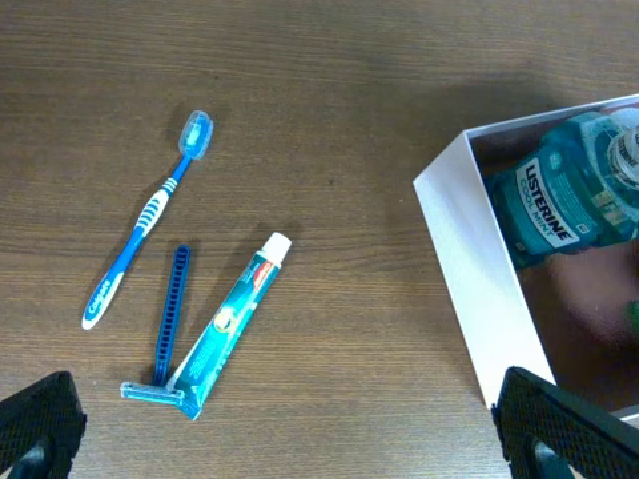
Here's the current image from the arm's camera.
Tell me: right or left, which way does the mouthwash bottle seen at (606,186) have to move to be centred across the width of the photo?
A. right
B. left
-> B
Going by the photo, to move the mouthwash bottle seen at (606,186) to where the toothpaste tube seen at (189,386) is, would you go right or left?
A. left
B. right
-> A
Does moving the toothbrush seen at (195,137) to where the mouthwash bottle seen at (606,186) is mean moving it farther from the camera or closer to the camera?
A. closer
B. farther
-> A
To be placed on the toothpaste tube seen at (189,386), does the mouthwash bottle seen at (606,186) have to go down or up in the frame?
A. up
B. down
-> B
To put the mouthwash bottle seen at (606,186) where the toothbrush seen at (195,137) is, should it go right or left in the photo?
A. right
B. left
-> B
